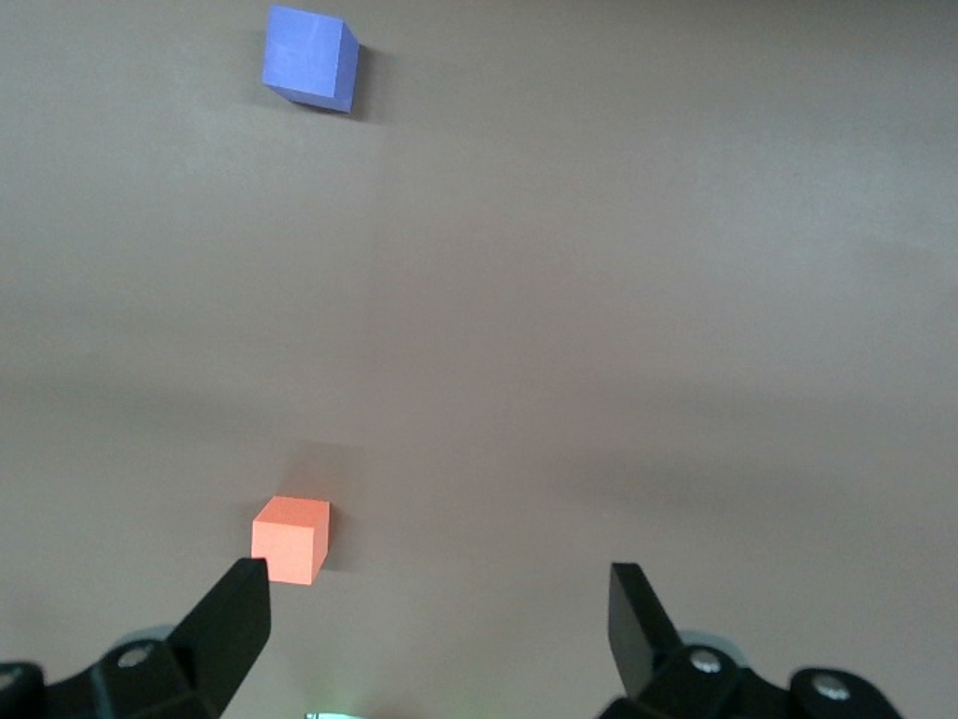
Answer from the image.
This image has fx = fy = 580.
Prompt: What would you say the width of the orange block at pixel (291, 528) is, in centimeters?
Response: Side to side, the width of the orange block at pixel (291, 528) is about 7.5 cm.

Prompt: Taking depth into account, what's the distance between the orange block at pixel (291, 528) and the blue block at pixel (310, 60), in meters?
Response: A string stretched from the orange block at pixel (291, 528) to the blue block at pixel (310, 60) would measure 0.419 m.

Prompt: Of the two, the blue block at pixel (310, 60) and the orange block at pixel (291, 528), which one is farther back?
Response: Between the orange block at pixel (291, 528) and the blue block at pixel (310, 60), the one that lies farther from the camera is the orange block.

